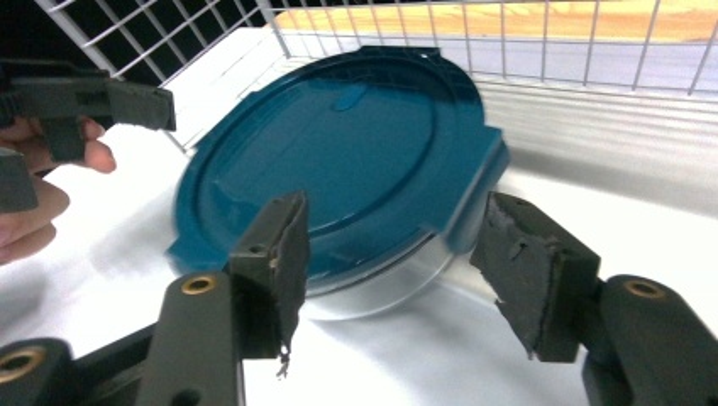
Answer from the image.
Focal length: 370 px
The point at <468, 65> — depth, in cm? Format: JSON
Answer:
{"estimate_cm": 28.9}
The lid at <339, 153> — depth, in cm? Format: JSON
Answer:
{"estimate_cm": 15.9}
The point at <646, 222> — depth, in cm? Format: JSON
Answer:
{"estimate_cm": 16.4}
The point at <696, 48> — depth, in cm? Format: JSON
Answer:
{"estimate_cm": 23.0}
